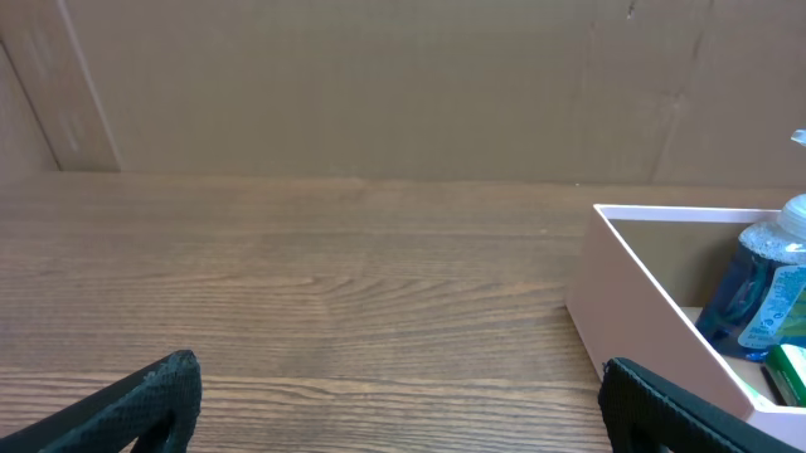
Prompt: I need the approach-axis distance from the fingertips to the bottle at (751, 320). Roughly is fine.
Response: roughly 167 millimetres

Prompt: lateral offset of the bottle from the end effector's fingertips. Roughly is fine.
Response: right: 255 millimetres

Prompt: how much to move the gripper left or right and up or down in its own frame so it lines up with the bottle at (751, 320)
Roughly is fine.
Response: right: 255 millimetres, down: 120 millimetres

